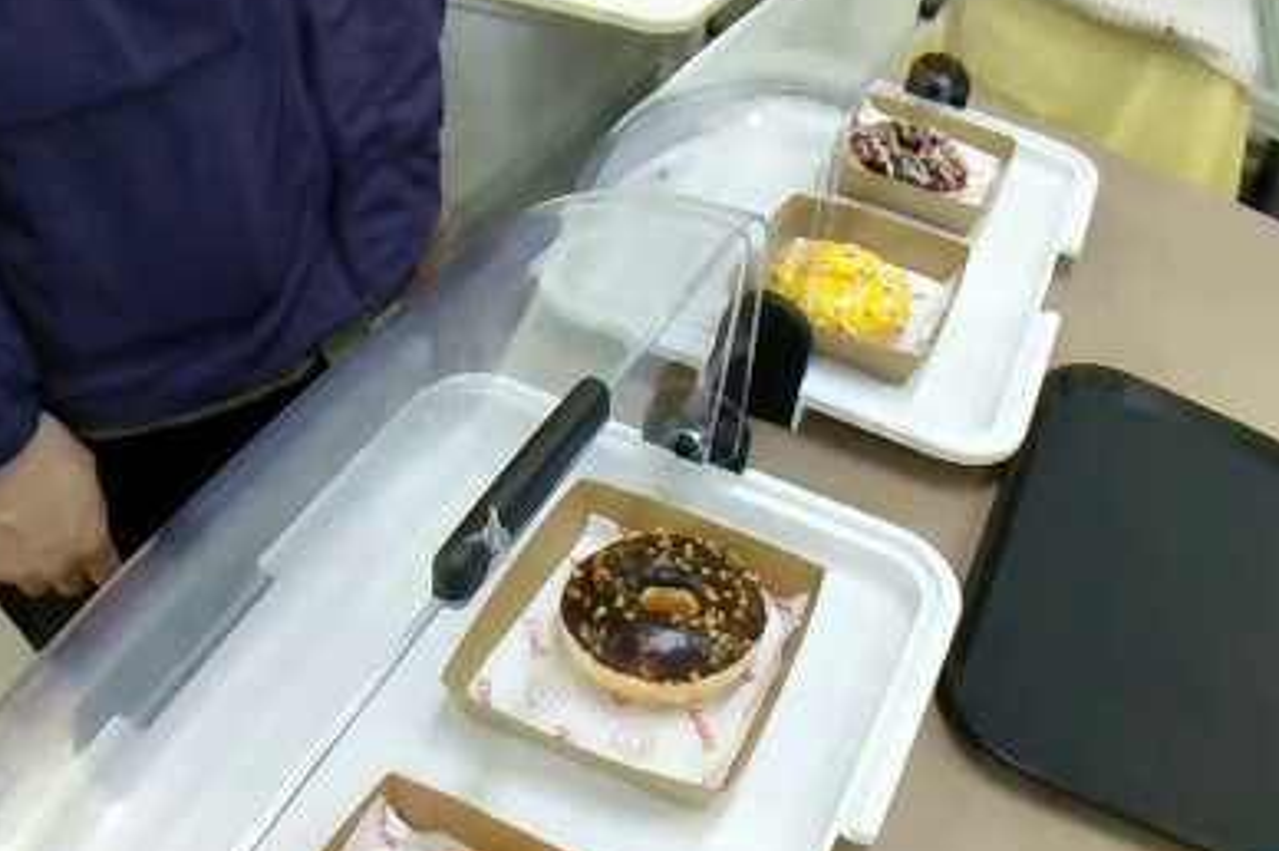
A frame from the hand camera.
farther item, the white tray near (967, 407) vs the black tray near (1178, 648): white tray
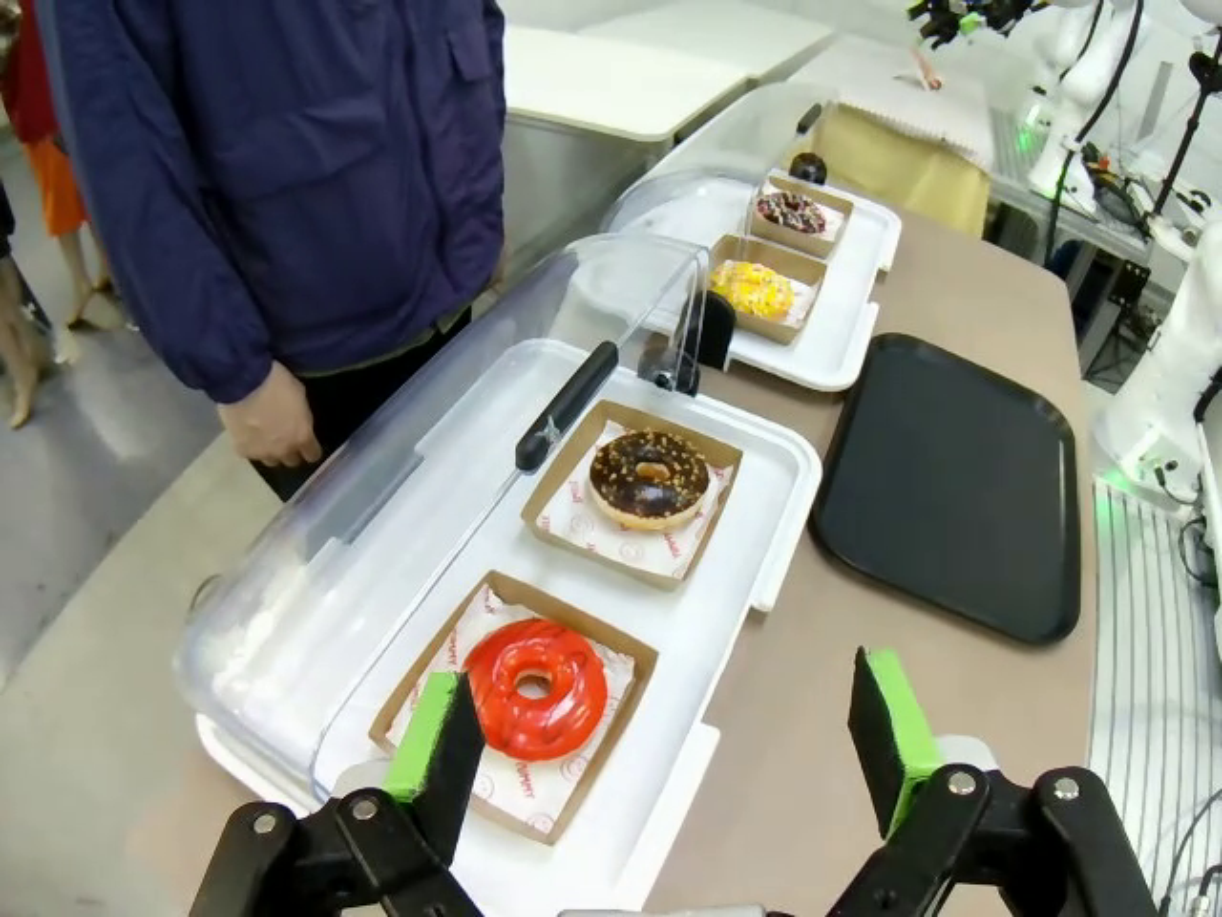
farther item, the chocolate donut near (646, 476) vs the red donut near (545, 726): chocolate donut
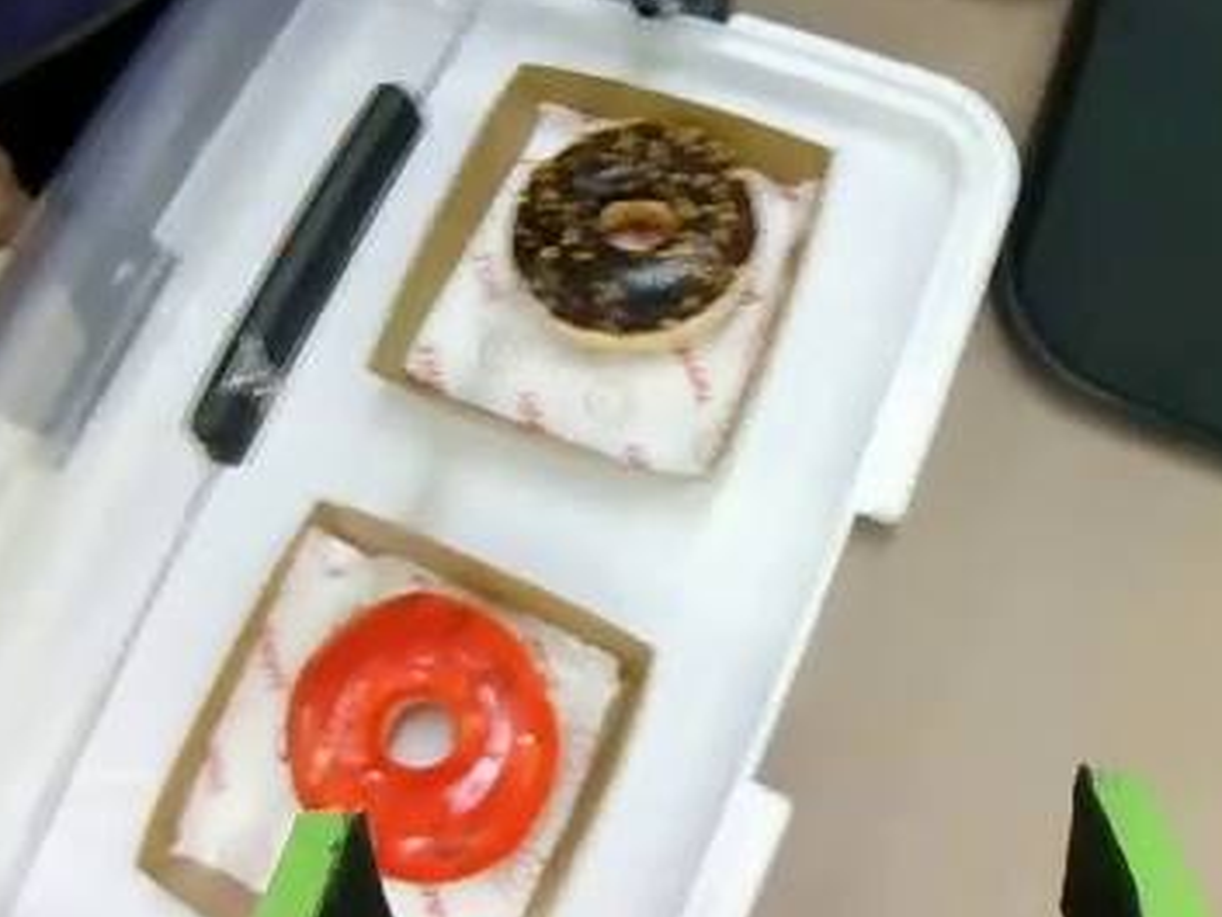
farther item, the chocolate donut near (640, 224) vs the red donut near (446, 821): chocolate donut
